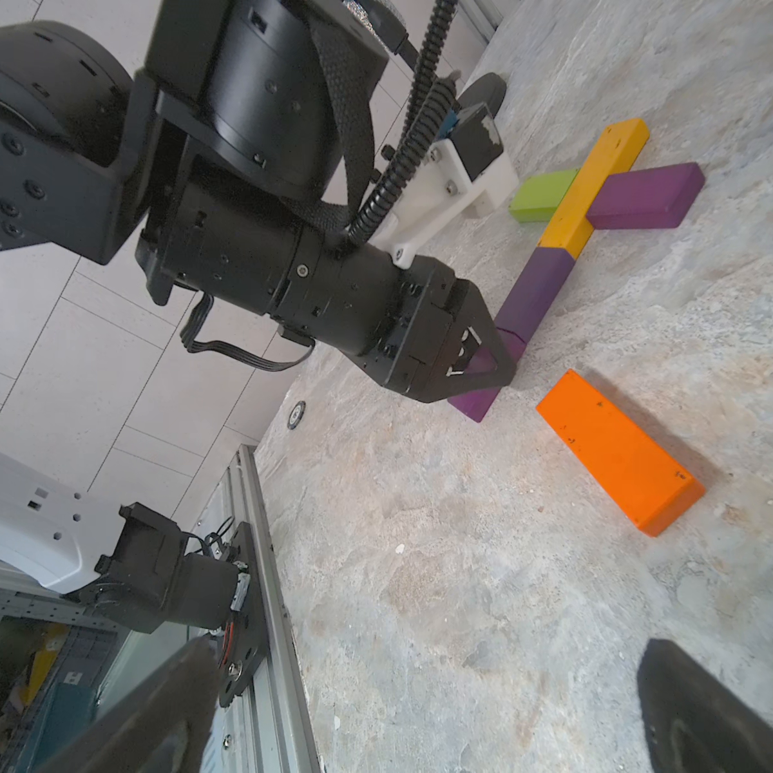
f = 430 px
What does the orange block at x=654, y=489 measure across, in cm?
2.9 cm.
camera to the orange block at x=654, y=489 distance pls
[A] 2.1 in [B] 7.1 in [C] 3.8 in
[B]
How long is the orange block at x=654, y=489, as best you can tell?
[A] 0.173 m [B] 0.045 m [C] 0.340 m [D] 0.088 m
[D]
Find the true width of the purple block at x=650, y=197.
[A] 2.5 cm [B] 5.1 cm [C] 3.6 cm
[C]
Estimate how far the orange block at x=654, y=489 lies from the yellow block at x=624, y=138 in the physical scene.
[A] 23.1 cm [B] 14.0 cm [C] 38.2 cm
[A]
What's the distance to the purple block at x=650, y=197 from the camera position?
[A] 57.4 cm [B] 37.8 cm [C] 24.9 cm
[C]
